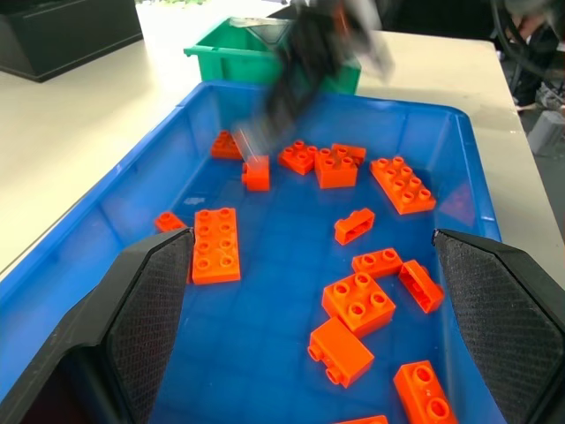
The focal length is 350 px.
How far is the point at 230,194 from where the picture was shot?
0.287m

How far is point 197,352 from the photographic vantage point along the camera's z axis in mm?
194

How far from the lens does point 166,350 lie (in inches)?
3.02

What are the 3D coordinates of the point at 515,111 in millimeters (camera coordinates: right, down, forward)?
(285, -127, 420)

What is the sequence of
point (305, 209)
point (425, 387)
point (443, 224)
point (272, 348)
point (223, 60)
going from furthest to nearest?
point (223, 60), point (305, 209), point (443, 224), point (272, 348), point (425, 387)

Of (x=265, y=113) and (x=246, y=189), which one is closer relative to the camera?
(x=265, y=113)

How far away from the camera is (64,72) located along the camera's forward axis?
496 mm

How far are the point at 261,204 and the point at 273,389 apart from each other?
140 millimetres

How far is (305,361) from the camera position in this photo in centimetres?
19.0

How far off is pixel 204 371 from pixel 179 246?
0.125 m

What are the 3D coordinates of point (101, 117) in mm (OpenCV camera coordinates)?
(-210, -114, 399)

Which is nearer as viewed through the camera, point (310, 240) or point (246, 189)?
point (310, 240)

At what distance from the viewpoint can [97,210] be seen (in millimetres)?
200

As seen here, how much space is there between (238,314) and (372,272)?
88 mm

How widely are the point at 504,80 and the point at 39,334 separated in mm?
594

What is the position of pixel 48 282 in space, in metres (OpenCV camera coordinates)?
(-0.118, 0.034, 0.173)

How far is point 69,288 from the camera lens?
7.36 inches

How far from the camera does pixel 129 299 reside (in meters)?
0.063

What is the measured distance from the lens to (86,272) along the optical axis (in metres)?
0.198

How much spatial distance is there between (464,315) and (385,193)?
0.695 ft

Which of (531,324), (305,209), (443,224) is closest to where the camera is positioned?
(531,324)

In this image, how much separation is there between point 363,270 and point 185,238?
0.153 m

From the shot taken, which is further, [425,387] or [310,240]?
[310,240]
